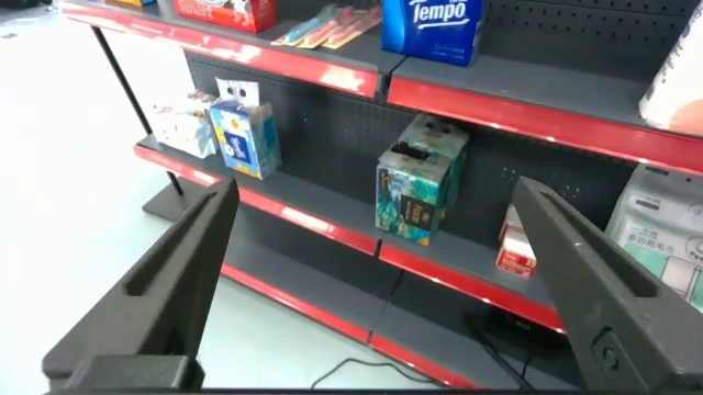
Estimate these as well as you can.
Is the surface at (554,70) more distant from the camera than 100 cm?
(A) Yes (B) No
B
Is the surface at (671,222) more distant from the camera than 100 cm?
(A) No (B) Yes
A
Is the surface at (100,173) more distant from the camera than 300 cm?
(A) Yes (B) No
B
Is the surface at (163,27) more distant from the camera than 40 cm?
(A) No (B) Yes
B
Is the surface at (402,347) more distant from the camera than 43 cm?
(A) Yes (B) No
A
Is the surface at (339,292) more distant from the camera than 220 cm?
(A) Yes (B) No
B
